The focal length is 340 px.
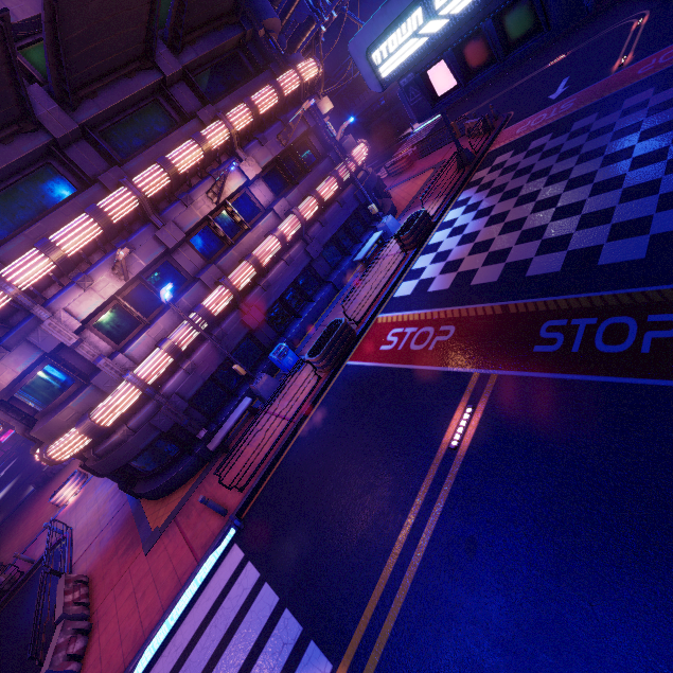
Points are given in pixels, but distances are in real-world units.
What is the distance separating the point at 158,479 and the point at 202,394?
3.87m

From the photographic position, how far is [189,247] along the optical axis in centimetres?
1437

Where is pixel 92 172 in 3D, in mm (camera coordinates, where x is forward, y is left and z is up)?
(12397, 8921, 6013)

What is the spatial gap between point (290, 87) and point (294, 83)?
1.05 ft

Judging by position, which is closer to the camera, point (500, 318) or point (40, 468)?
point (500, 318)

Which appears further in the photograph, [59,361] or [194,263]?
[194,263]

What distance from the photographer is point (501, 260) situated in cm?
1175

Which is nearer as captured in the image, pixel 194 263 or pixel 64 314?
pixel 64 314

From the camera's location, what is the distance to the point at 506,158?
17794 millimetres

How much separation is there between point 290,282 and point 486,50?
12911 millimetres

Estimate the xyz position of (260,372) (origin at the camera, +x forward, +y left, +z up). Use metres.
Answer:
(14.83, 3.34, -1.57)

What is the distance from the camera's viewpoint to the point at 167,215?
532 inches

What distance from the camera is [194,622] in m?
8.91

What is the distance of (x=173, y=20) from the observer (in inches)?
499

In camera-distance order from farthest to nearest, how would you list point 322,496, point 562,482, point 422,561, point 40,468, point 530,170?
point 40,468
point 530,170
point 322,496
point 422,561
point 562,482

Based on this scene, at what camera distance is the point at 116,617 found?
10.8m

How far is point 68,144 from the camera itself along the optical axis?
11944mm

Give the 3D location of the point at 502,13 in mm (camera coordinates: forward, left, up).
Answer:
(4451, -2178, 4235)

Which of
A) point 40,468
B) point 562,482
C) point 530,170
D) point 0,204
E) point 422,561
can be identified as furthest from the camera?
point 40,468

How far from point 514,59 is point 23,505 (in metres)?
42.9

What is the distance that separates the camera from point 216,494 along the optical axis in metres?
12.1

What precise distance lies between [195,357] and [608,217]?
49.4 feet

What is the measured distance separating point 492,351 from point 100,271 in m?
13.3
